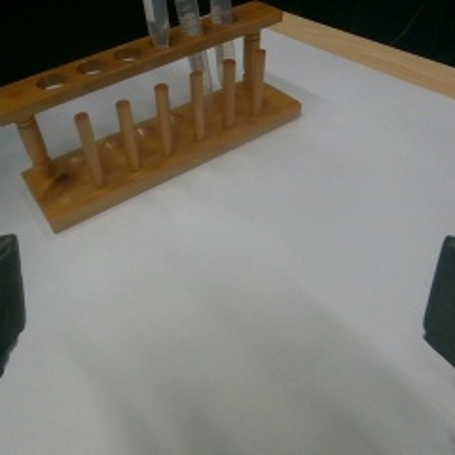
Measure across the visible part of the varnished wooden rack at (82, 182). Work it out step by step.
Physical size ≈ 20.3 cm
Opposite edges: (30, 158), (260, 49)
Apparent size = √((260 − 30)² + (158 − 49)²) = 255 px
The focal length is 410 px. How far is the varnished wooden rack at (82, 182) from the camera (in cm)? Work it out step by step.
Depth = focal length × physical size ÷ apparent size = 410 × 20.3 ÷ 255 = 32.6 cm
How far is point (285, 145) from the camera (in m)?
0.350
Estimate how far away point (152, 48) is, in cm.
30.4
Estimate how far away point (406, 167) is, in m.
0.318
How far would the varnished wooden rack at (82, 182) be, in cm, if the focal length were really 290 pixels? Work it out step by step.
Depth = focal length × physical size ÷ apparent size = 290 × 20.3 ÷ 255 = 23.1 cm
